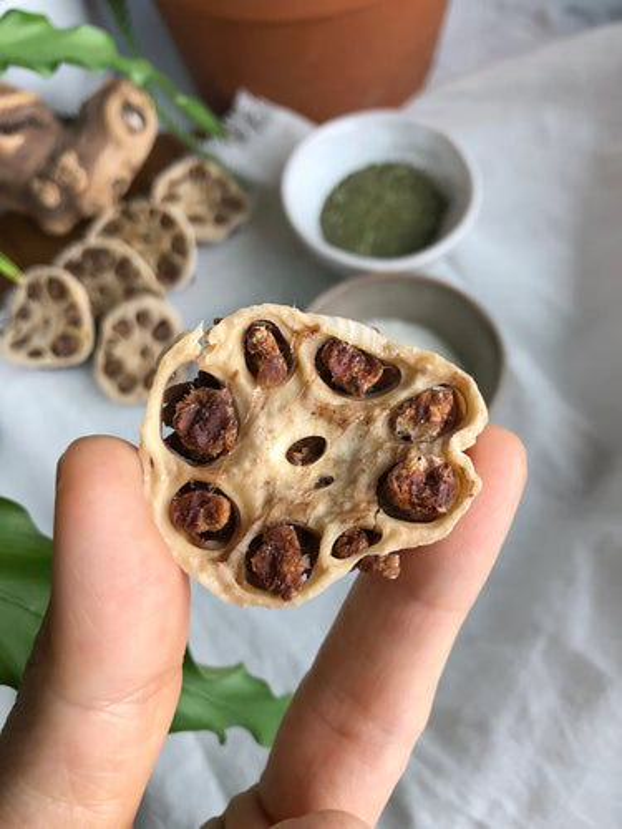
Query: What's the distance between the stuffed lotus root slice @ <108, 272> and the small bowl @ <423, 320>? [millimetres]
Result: It's about 136 mm.
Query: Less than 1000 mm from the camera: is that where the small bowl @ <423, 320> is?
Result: yes
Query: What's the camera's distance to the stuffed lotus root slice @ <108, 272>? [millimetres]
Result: Maybe 547 mm.
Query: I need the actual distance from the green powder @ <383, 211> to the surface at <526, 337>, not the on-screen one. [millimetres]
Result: I'd say 81 mm.
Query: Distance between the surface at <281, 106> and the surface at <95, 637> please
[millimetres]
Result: ~318 mm
